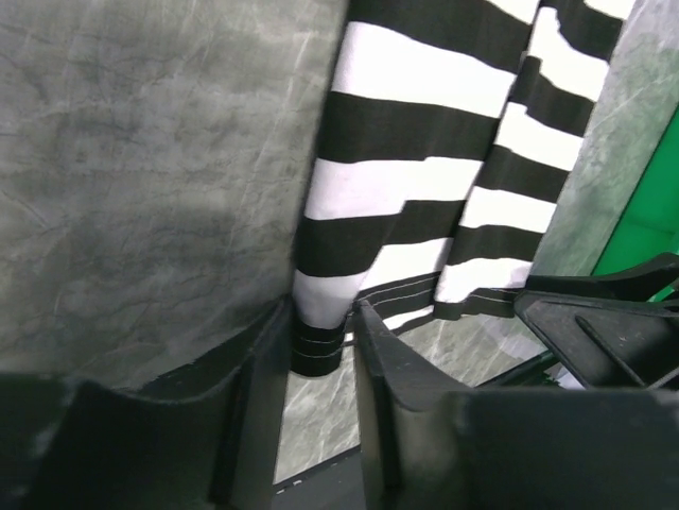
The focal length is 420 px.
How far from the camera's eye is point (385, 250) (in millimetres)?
166

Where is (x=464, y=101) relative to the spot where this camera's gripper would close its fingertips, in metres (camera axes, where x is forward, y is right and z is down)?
(0.009, 0.054, -0.077)

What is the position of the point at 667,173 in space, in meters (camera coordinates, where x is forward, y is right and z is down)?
(0.419, 0.337, -0.086)

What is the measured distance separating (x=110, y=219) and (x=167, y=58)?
0.129 ft

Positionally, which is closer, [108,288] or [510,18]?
[108,288]

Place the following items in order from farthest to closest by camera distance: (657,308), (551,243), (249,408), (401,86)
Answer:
(551,243) > (657,308) > (401,86) > (249,408)

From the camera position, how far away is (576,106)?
0.219 metres

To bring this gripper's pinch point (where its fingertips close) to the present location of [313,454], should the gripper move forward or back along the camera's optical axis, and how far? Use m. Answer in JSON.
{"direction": "forward", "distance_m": 0.065}

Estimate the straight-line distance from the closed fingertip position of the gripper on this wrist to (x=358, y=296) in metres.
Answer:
0.019

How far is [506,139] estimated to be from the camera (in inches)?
7.22

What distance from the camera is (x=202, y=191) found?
4.40 inches

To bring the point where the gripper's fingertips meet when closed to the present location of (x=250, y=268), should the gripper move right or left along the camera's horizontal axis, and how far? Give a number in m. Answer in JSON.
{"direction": "left", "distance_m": 0.022}

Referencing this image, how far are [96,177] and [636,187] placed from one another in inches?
20.26

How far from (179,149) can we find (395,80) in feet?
0.220

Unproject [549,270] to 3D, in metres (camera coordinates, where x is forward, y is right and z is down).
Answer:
(0.355, 0.182, 0.011)

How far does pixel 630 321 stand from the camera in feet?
0.741

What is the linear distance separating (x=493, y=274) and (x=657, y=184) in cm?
31.7

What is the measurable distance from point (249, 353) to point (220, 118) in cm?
6.0

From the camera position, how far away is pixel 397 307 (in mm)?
189

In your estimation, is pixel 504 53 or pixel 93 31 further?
pixel 504 53

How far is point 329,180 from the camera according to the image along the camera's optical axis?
0.419 feet

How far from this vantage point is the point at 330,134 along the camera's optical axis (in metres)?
0.124

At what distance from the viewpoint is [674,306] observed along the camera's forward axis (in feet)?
0.727

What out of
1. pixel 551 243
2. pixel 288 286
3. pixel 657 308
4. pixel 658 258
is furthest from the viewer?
pixel 551 243

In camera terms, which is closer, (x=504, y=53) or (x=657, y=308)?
(x=504, y=53)

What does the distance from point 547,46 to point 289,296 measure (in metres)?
0.156

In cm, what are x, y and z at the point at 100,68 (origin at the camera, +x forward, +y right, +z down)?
(8.5, -4.9, -3.9)
